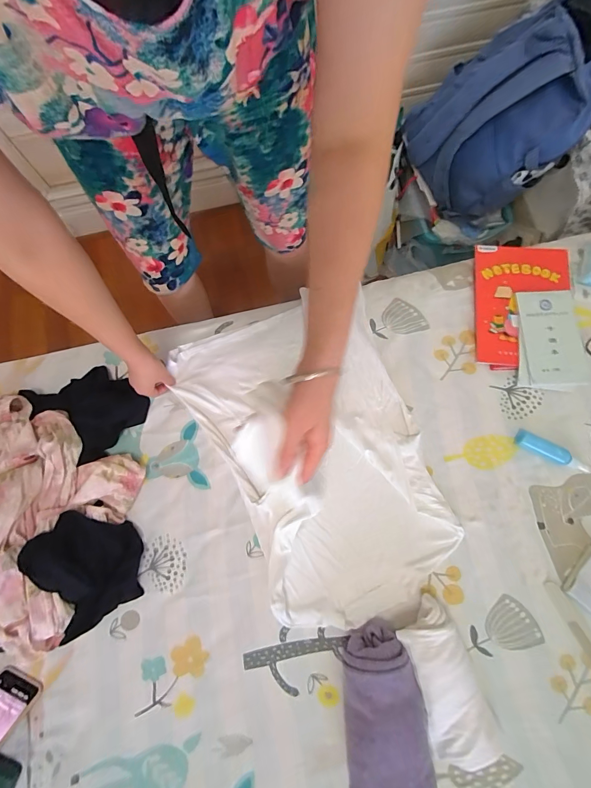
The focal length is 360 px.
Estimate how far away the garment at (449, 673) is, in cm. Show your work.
Endpoints: (423, 594), (474, 771)
Physical span: about 28.1 cm
Span in the image = sqrt((474 - 423)^2 + (771 - 594)^2) = 184 px
Distance = focal length * physical span / span in the image = 360 * 28.1 / 184 = 55.0 cm
